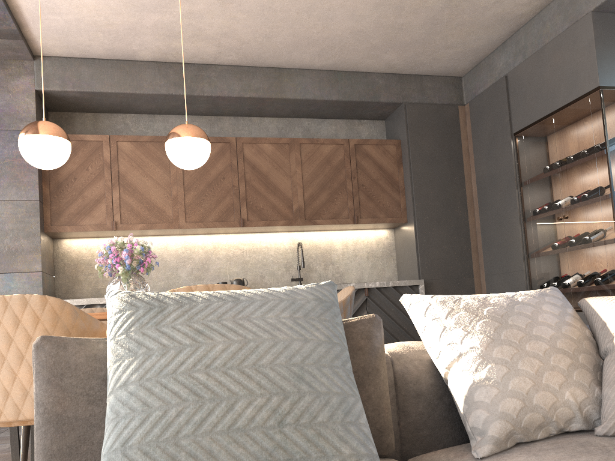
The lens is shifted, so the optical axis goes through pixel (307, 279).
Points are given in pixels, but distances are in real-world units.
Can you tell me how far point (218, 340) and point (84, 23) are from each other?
402 centimetres

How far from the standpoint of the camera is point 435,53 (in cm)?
498

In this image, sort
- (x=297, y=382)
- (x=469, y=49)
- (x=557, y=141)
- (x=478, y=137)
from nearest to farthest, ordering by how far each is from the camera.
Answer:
(x=297, y=382) < (x=557, y=141) < (x=469, y=49) < (x=478, y=137)

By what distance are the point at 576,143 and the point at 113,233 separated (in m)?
3.95

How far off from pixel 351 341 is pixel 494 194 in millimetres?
4302

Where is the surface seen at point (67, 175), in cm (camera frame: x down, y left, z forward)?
(-91, 210, 464)

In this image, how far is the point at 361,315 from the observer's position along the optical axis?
4.97 m

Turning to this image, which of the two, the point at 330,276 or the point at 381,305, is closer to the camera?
the point at 381,305

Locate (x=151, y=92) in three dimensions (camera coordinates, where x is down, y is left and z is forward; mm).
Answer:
(-1664, 1391, 4734)

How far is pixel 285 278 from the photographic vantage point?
5.40m

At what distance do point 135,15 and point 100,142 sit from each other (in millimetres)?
1170

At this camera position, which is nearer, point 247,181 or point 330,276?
point 247,181

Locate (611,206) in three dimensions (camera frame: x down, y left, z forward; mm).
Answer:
(-518, -2177, 3796)

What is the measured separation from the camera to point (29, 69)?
14.7ft

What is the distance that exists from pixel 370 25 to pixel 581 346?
3854 mm

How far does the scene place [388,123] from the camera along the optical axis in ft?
18.8

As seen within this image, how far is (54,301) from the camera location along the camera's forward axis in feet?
5.97

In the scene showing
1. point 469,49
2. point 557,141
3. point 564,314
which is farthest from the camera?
point 469,49

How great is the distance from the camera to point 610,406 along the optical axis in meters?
1.18

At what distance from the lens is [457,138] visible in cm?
545

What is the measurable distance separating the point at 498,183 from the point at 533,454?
4.31m

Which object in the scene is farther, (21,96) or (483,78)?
(483,78)

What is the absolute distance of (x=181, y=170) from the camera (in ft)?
16.0
